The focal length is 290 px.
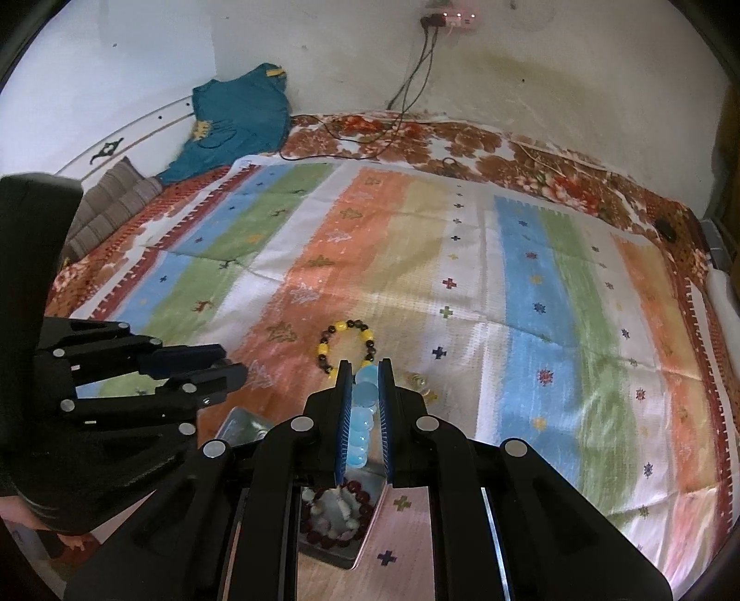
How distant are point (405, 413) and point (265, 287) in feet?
1.13

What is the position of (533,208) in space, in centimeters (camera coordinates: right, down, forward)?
(37.7, -21.6, 55.2)

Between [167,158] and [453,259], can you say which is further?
[167,158]

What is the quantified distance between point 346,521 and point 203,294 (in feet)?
1.17

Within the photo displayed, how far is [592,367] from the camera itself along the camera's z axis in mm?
288

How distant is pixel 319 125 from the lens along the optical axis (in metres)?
0.81

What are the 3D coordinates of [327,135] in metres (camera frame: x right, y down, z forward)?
(-0.131, -0.522, 0.777)

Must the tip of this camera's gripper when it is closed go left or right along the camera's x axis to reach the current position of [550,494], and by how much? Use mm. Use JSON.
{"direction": "right", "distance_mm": 43}

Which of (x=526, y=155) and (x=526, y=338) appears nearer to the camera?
(x=526, y=338)

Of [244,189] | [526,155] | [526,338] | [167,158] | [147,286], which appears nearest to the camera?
[526,338]

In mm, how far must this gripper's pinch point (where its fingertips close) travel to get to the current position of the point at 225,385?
78

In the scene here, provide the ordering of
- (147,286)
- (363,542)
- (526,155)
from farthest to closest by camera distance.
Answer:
1. (526,155)
2. (147,286)
3. (363,542)

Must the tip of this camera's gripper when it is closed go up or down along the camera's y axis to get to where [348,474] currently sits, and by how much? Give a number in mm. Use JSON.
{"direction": "down", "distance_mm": 122}

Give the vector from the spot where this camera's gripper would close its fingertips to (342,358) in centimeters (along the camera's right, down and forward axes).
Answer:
(-3.2, 2.7, 18.9)

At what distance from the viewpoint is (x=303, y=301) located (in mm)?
372

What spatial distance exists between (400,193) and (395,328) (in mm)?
333

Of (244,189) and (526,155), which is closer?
(244,189)

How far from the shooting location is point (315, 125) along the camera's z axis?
0.82 metres

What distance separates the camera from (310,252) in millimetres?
434

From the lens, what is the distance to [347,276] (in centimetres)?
39.9

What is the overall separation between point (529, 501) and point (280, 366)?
0.976 feet

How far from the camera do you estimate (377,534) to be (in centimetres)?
18.6

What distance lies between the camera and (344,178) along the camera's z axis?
0.59m

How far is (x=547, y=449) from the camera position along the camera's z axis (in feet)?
0.75

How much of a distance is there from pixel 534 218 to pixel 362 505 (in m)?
0.60

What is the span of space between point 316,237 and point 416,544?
0.44 meters

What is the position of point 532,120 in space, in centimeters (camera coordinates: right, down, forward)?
(51.9, -57.8, 65.6)
